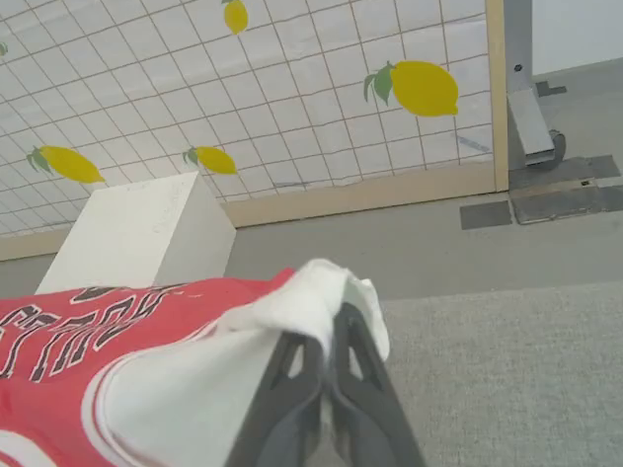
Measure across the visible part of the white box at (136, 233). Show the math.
Real size: about 27.0 cm
Endpoints: (63, 243), (230, 222)
Apparent size = sqrt((230 - 63)^2 + (243 - 222)^2) = 168 px
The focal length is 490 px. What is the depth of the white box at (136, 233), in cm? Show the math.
Depth = focal length * real size / apparent size = 490 * 27.0 / 168 = 78.8 cm
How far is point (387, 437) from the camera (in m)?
0.070
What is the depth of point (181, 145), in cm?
75.2
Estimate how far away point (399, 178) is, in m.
0.744
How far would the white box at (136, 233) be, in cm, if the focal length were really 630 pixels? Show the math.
Depth = focal length * real size / apparent size = 630 * 27.0 / 168 = 101.2 cm
